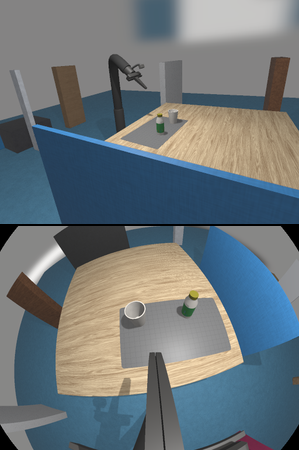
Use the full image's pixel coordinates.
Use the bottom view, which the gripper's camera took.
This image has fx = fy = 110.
deeper of the cup at pixel [135, 312] and the spot at pixel [121, 408]: The spot at pixel [121, 408].
deeper of the spot at pixel [99, 376] and the spot at pixel [104, 254]: The spot at pixel [104, 254].
deeper of the bottle at pixel [189, 304] and the spot at pixel [179, 247]: The spot at pixel [179, 247].
